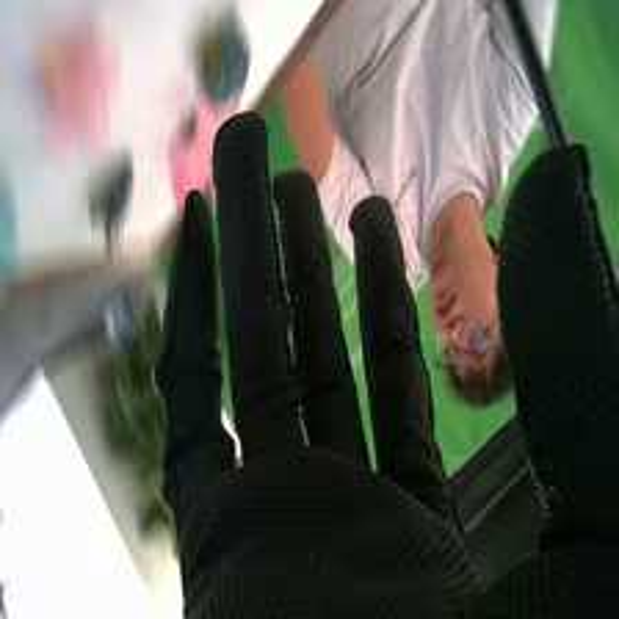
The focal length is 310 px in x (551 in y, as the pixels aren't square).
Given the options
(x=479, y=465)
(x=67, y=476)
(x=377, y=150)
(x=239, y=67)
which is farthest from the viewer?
(x=479, y=465)

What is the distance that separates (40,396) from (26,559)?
0.603 meters

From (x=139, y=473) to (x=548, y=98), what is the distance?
2490 mm

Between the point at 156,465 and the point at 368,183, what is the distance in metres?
2.074

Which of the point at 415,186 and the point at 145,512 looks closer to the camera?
the point at 415,186

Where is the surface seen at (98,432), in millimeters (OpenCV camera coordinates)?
(-1427, 469, 2060)

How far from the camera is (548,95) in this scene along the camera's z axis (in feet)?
1.349

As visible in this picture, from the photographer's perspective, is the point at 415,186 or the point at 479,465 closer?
the point at 415,186

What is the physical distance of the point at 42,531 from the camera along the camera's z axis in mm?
1967

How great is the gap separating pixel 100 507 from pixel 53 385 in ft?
1.705

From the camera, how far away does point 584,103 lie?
3.887ft

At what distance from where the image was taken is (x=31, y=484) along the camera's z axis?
1949 mm

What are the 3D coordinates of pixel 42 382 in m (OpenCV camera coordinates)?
(-1.678, 0.264, 1.924)

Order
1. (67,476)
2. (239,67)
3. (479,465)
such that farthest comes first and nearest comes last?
(479,465) > (67,476) > (239,67)

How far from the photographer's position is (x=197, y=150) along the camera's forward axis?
0.295 meters

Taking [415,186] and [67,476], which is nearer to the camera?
[415,186]

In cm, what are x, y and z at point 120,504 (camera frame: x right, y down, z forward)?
(-127.8, 73.7, 205.8)

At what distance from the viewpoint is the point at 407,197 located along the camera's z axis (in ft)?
2.320

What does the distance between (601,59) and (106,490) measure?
2.835m

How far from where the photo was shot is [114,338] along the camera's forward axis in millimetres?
2116

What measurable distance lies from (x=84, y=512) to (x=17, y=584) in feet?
1.600

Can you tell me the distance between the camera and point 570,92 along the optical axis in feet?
3.880

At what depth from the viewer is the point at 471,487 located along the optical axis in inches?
100.29
